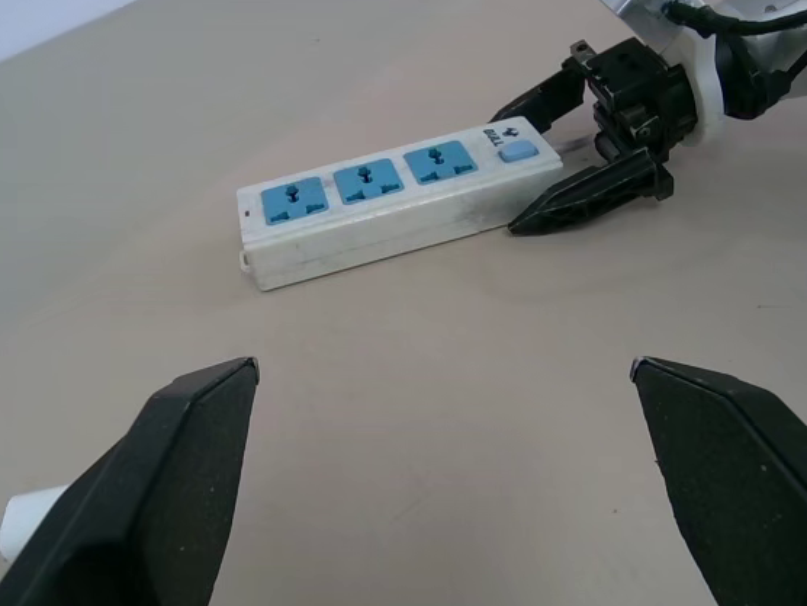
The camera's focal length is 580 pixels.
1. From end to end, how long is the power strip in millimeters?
It measures roughly 172 mm.
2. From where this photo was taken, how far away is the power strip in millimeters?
Somewhere near 294 mm.
